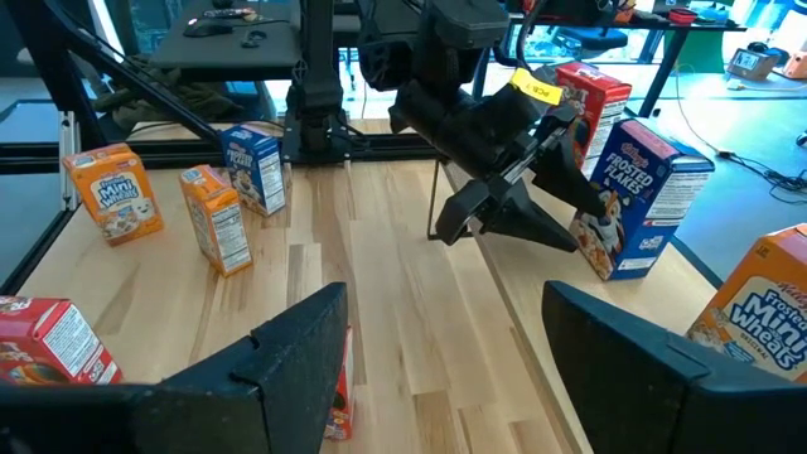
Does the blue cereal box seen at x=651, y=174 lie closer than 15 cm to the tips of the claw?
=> No
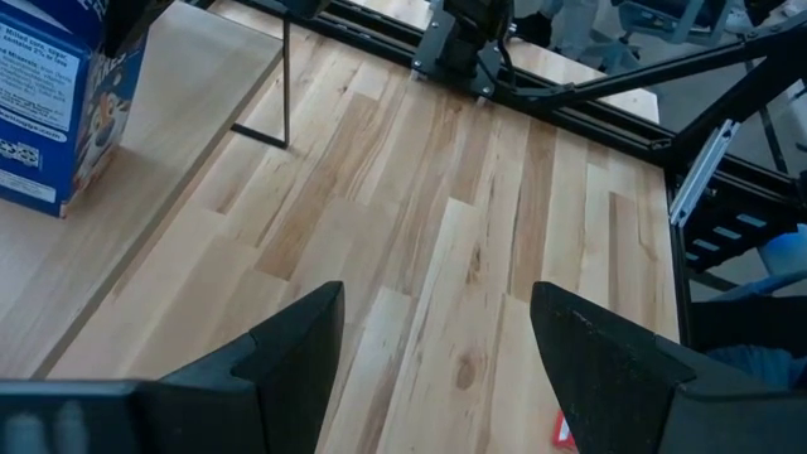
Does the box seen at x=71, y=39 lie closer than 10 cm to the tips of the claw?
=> No
